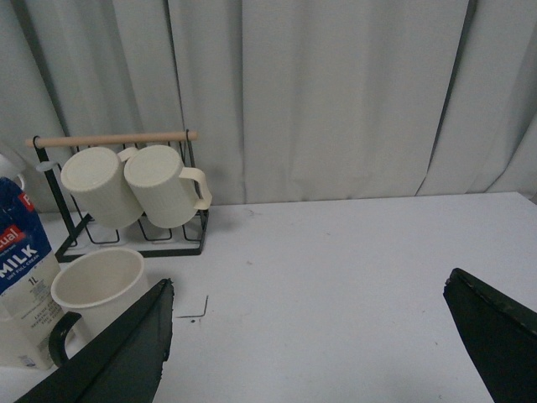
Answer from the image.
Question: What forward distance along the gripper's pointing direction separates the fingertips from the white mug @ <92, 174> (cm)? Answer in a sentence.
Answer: Depth-wise, along the approach, the white mug @ <92, 174> lies in front of the fingers by 30.7 centimeters.

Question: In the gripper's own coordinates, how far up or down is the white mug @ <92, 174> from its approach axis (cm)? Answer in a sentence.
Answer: The TCP, moving up or down in the gripper frame to center on the white mug @ <92, 174>, needs to go 10.7 centimeters down.

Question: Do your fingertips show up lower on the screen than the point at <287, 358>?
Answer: No.

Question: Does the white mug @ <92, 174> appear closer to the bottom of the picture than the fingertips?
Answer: No.

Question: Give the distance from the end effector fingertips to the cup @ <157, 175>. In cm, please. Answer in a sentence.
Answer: The distance from the fingertips to the cup @ <157, 175> is 35.9 centimeters.

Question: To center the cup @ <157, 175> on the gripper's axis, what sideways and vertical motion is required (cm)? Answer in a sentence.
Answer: To center the cup @ <157, 175> on the tool axis, the gripper moves 15.0 centimeters left and 10.9 centimeters down.

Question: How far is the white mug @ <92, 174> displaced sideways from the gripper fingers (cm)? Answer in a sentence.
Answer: The horizontal offset in the image from the tool tip to the white mug @ <92, 174> is 23.2 centimeters left.

